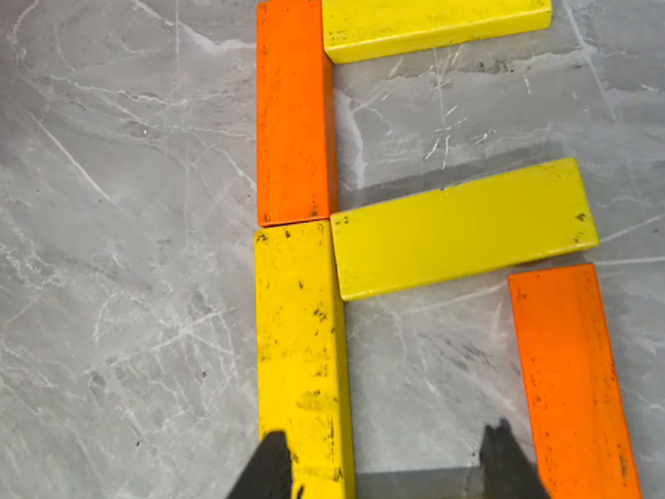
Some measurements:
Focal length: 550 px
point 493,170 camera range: 8.0 in
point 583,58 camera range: 7.7 in
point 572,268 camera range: 7.0 in
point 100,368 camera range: 9.7 in
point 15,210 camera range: 10.5 in
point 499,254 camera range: 7.3 in
